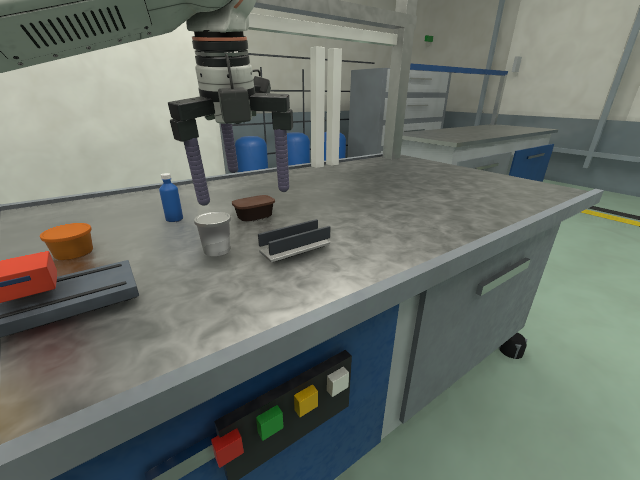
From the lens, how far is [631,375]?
1585 millimetres

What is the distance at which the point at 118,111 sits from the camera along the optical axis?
11.011ft

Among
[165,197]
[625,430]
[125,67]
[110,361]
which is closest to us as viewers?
[110,361]

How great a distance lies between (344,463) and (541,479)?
2.486ft

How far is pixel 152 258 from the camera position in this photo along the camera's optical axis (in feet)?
2.605

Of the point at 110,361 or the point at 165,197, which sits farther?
the point at 165,197

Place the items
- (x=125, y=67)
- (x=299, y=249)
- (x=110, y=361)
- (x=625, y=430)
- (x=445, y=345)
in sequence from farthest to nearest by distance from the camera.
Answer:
(x=125, y=67) → (x=625, y=430) → (x=445, y=345) → (x=299, y=249) → (x=110, y=361)

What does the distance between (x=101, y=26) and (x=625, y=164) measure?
239.38 inches

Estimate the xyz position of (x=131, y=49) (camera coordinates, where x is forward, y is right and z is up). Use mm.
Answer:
(3240, -1938, 1958)

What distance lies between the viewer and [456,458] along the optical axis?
122.1 cm

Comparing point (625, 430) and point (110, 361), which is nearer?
point (110, 361)

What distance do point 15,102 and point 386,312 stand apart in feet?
12.782

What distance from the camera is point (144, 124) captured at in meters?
3.531

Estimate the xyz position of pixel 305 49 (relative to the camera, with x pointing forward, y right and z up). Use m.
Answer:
(5.471, -0.252, 3.307)

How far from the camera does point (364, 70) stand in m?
4.711

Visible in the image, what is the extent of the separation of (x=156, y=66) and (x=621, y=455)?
4.564 metres

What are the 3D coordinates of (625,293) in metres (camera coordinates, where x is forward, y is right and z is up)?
(2.237, 2.168, -0.380)

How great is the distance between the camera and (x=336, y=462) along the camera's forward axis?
994 millimetres

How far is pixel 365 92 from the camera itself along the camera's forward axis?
4.800m

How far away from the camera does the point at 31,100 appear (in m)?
2.952

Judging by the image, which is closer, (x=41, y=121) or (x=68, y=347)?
(x=68, y=347)

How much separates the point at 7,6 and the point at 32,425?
45.8 centimetres

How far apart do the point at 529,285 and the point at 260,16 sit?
1696 millimetres
